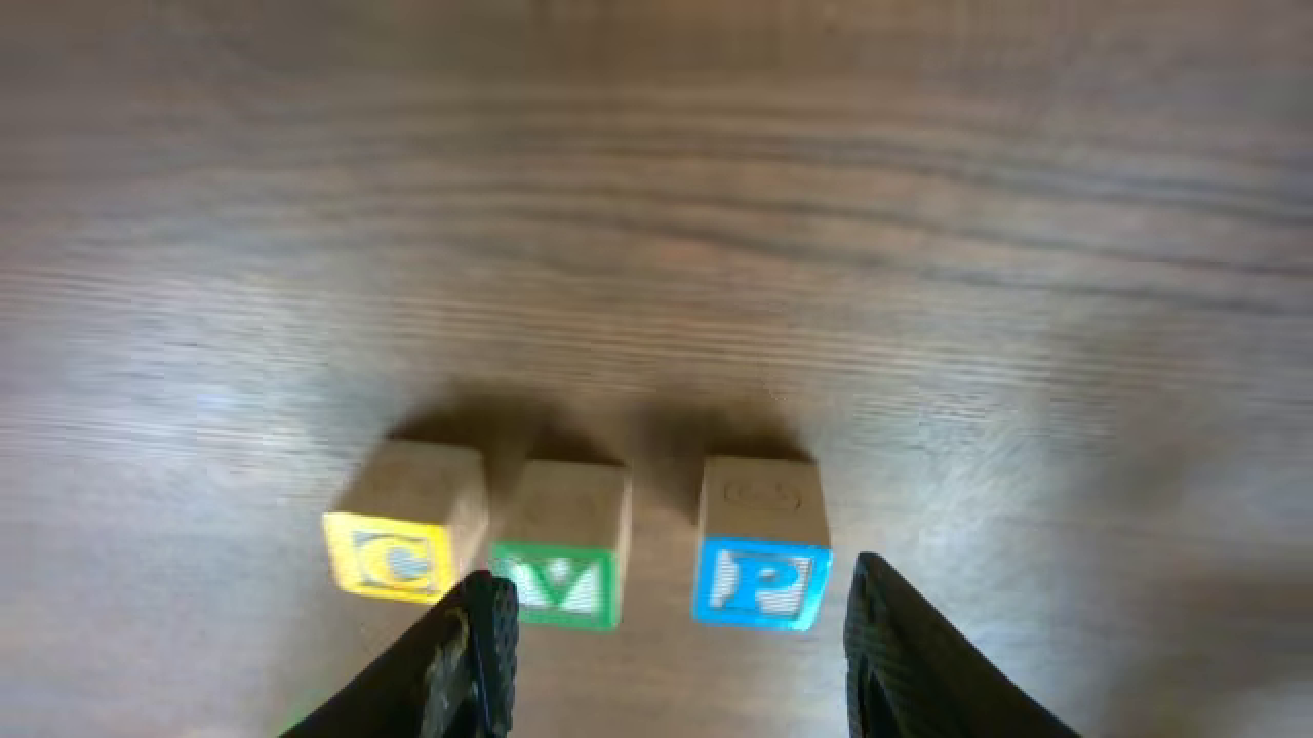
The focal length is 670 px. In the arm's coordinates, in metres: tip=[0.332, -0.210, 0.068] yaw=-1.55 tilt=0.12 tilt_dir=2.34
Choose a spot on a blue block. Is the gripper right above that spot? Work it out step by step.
Blue block: at (760, 591)
Going straight down, the gripper lands at: (681, 350)
Error right in the picture ≈ 0.021 m
Error up in the picture ≈ -0.048 m
Picture right, in the arm's axes = (cos(yaw), sin(yaw)) = (cos(-1.55), sin(-1.55)) = (0.021, -1.000)
Picture up, in the arm's axes = (-sin(yaw), cos(yaw)) = (1.000, 0.021)
Move = error right × picture right + error up × picture up = 0.021 × (0.021, -1.000) + (-0.048) × (1.000, 0.021) = (-0.048, -0.022) m
New position = tip + move = (0.332, -0.210) + (-0.048, -0.022) = (0.284, -0.232) m
Distance to move = √((-0.048)² + (-0.022)²) = 0.053 m
Lined up (within 0.02 m)? 0.053 ≥ 0.02, so no
